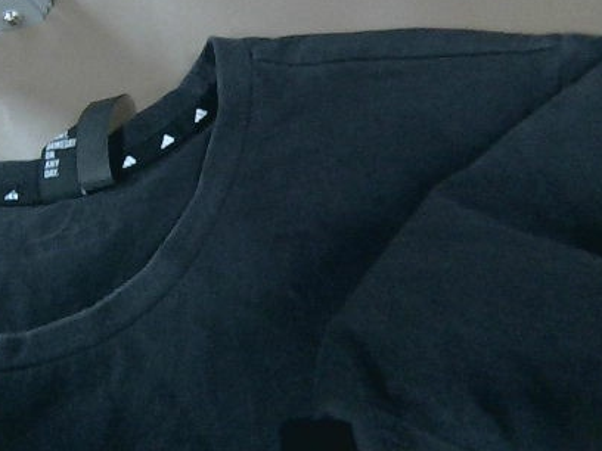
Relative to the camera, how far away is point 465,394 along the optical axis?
23.3cm

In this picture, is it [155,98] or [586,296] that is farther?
[155,98]

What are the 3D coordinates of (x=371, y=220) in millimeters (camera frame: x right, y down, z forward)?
(27, -2, 268)

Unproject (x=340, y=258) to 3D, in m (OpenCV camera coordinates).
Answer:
(0.015, 0.013, 0.264)

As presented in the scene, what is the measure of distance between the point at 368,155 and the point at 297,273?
0.184 feet

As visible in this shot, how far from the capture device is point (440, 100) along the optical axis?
0.280 m

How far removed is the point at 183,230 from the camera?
0.914 ft

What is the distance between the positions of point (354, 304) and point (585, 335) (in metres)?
0.078

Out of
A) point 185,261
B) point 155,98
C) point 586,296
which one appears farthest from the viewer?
point 155,98

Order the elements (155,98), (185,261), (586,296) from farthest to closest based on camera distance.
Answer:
(155,98) → (185,261) → (586,296)

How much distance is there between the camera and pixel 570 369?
230 mm

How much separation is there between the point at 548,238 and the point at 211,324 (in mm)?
128

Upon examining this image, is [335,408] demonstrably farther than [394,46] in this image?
No

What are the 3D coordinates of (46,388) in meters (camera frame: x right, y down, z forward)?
(-0.102, 0.065, 0.269)

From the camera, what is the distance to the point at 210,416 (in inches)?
9.87

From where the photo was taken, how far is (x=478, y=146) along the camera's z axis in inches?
10.72

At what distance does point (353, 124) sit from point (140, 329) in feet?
0.392

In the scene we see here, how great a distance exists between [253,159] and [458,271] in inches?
3.71

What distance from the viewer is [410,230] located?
26.5cm

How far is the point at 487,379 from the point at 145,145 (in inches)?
6.86

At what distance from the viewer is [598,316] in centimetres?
23.5

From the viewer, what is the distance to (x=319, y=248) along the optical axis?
26.5 cm

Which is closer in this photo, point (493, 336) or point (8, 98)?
point (493, 336)
